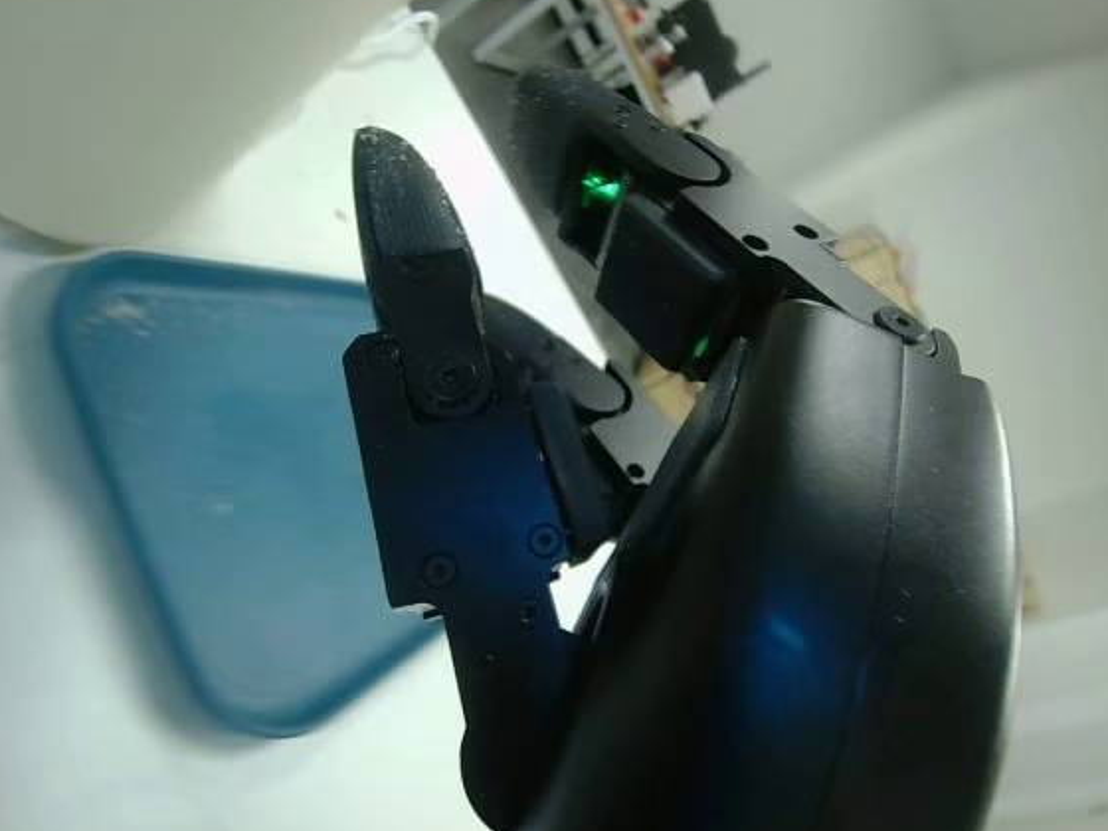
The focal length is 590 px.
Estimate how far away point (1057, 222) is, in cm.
314.4
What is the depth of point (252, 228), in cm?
26.9
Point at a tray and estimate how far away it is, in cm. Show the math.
Position in the image: (198, 485)
Opposite edges: (197, 262), (298, 734)
Apparent span = √((298 - 197)² + (734 - 262)²) = 483 px
True span ≈ 17.2 cm
Distance = focal length · true span / apparent span = 590 · 17.2 / 483 = 21.0 cm
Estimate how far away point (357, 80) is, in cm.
41.1
